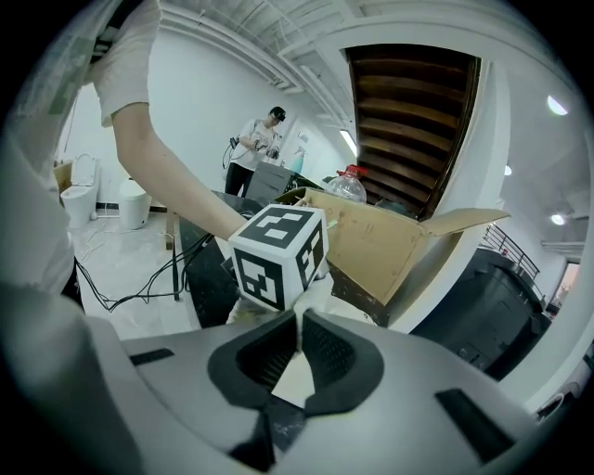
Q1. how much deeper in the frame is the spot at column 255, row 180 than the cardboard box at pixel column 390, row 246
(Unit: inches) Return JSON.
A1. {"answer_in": 30.6}

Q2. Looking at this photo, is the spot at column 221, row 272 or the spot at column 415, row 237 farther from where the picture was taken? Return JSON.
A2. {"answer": "spot at column 415, row 237"}

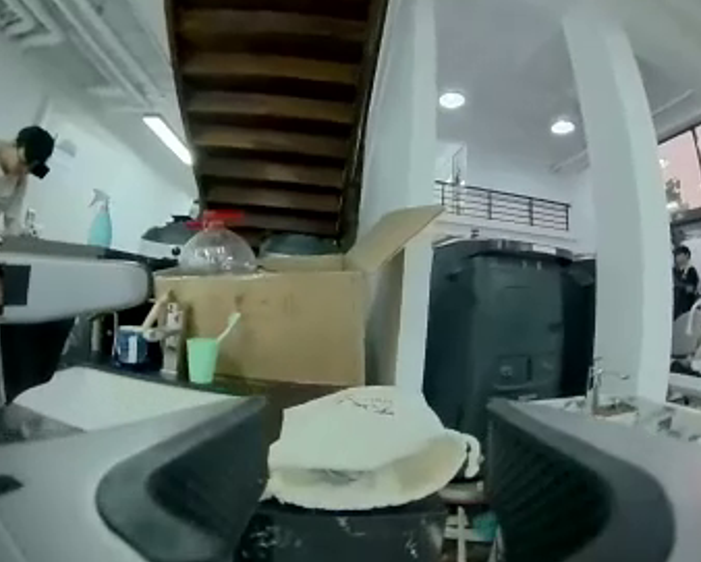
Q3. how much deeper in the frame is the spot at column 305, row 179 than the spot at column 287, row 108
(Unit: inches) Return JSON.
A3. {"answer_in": 18.7}

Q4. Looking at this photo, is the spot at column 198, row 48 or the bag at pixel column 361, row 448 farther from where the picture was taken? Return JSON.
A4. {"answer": "spot at column 198, row 48"}

